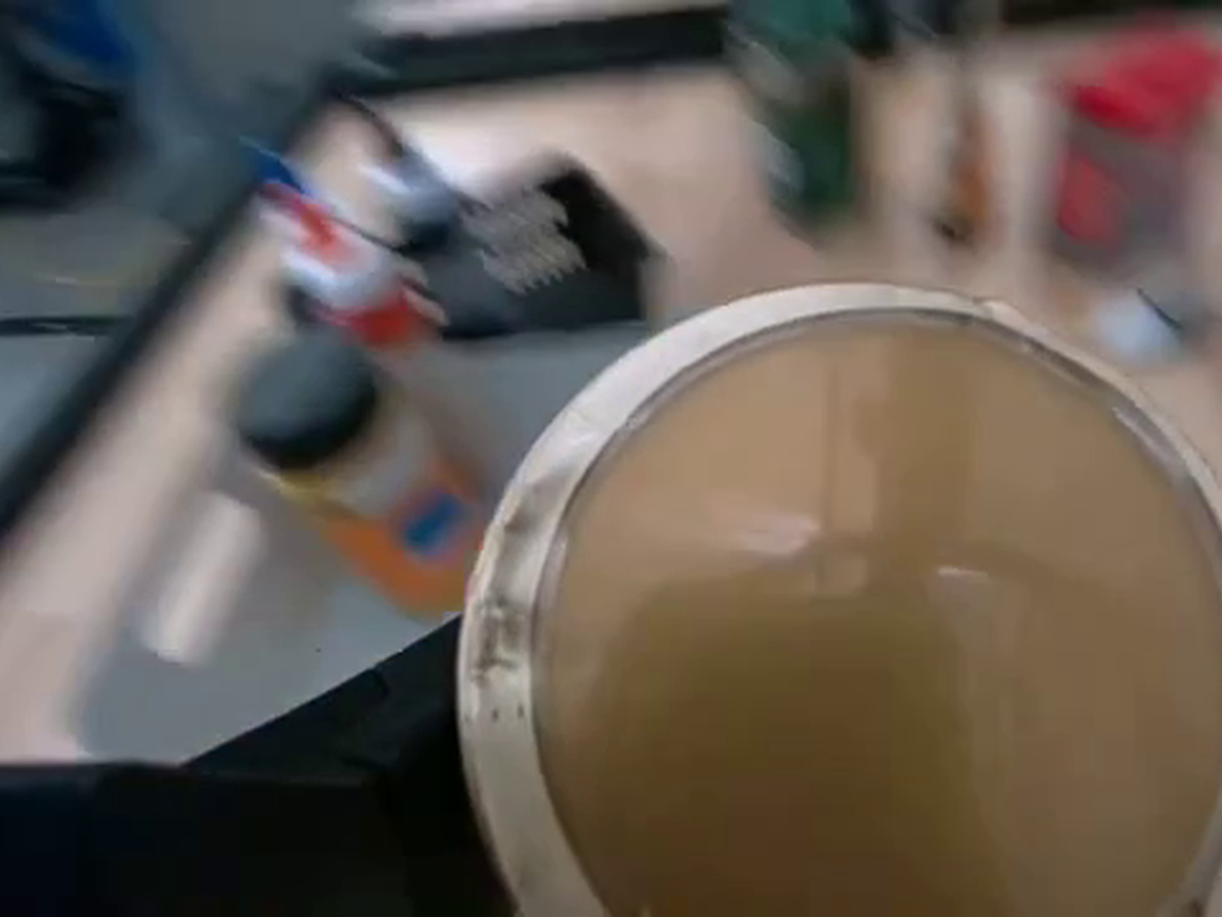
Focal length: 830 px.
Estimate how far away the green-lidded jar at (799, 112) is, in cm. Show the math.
Actual size ≈ 4.5 cm
Opposite edges: (755, 115), (854, 110)
Size in the image = √((854 − 755)² + (115 − 110)²) = 99 px
Depth = focal length × actual size ÷ size in the image = 830 × 4.5 ÷ 99 = 37.7 cm
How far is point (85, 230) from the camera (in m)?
2.25
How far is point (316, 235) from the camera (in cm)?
30.2
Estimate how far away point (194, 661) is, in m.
0.32
